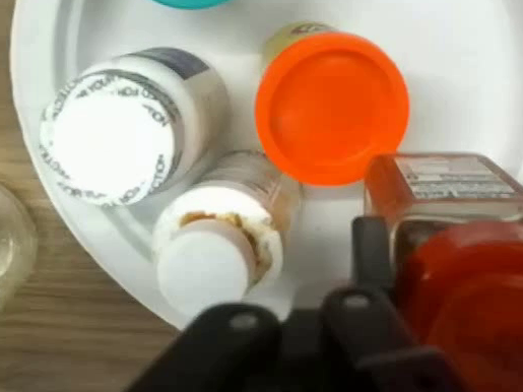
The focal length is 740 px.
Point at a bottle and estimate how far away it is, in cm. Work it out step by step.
Position in the image: (222, 226)
Endpoints: (188, 191), (265, 279)
Span in pixels = sqrt((265 - 188)^2 + (279 - 191)^2) = 117 px
Real span: about 3.6 cm
Distance = focal length * real span / span in pixels = 740 * 3.6 / 117 = 22.8 cm
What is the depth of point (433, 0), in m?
0.29
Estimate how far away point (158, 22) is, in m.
0.29
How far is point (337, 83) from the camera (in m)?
0.23
